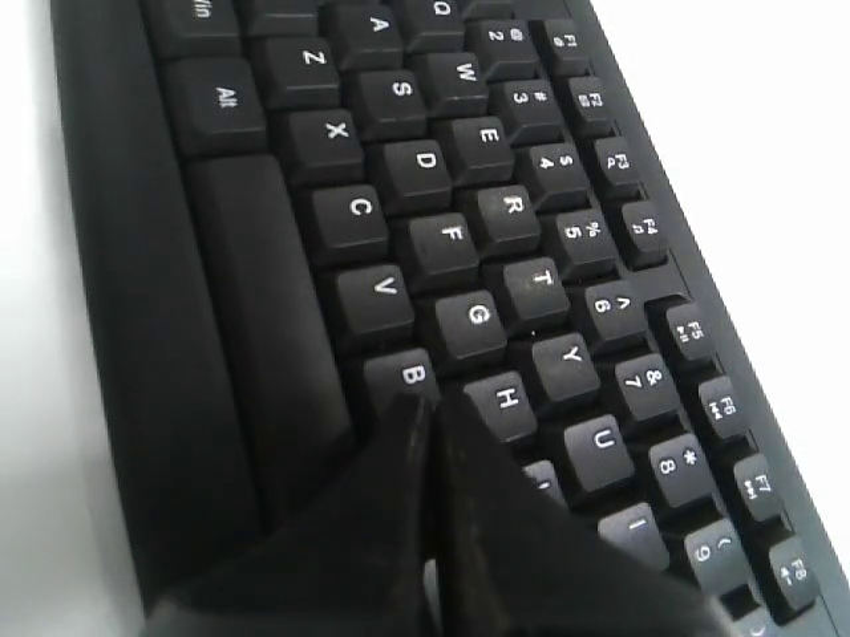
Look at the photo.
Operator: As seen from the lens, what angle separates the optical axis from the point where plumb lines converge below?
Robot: 30 degrees.
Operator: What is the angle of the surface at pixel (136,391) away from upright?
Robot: 57 degrees.
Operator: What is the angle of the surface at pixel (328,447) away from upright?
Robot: 85 degrees.
